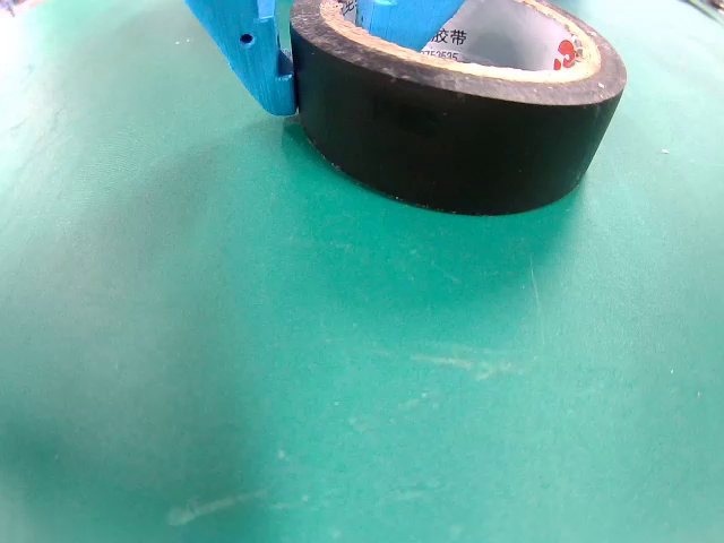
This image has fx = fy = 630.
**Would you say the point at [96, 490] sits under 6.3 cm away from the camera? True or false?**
False

